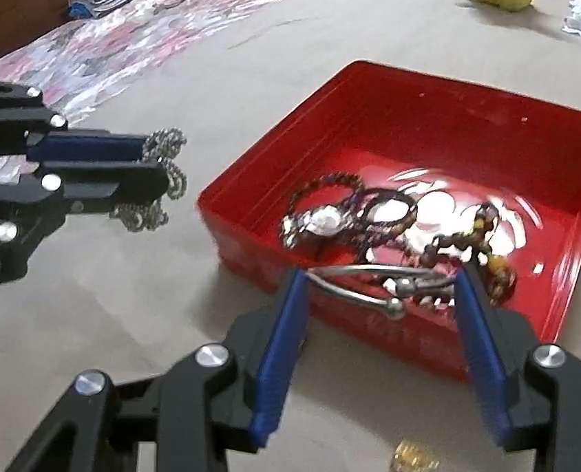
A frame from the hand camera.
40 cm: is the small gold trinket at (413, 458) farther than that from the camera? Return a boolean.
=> false
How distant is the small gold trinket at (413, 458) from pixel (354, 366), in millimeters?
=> 73 mm
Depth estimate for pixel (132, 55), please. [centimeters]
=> 160.5 cm
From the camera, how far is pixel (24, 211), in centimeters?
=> 12.5 cm
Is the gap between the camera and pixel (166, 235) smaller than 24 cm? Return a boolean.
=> false
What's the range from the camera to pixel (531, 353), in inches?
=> 2.9 in
